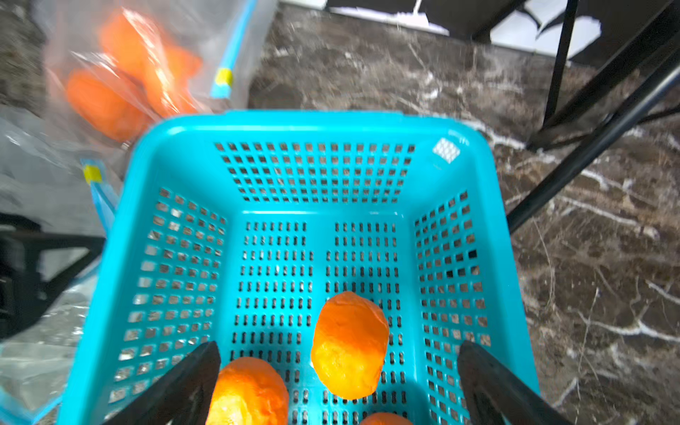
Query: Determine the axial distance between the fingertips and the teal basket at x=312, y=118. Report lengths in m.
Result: 0.131 m.
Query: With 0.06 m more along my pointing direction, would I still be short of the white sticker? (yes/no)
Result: Yes.
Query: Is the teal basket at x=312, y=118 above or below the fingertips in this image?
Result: Above.
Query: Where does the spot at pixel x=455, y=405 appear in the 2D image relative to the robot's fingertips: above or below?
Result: Below.
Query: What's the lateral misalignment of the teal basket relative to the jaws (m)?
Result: 0.020 m to the left.
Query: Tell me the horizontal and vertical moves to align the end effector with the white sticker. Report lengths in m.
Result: 0.084 m to the right, then 0.049 m up.
